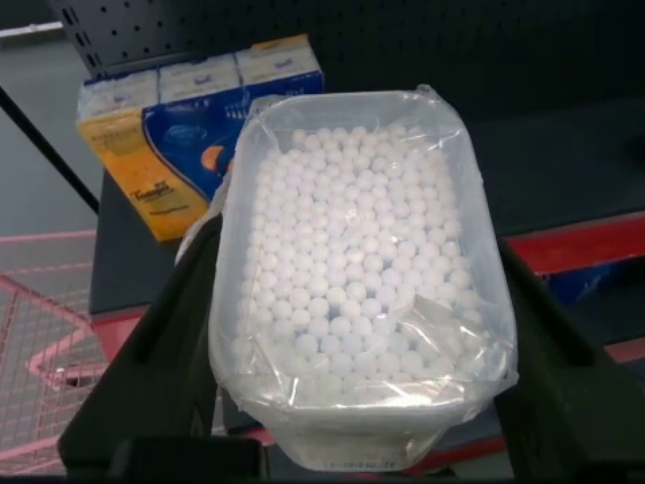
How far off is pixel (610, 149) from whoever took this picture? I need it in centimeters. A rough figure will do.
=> I'd estimate 44 cm.
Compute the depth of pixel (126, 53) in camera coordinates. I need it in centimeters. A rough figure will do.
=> I'd estimate 46 cm.
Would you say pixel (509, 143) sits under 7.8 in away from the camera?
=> No
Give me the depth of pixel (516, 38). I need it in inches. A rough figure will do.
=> Around 20 in.
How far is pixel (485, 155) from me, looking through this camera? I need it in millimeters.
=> Close to 444 mm.
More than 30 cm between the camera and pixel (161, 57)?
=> Yes
